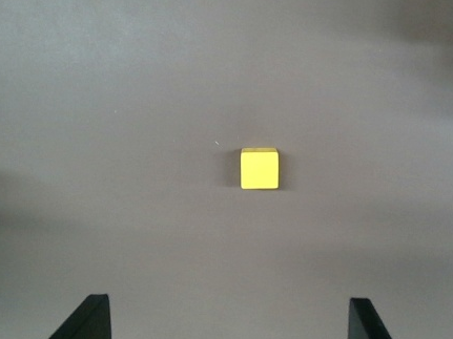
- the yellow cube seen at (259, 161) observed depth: 54 centimetres
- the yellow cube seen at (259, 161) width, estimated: 5 centimetres
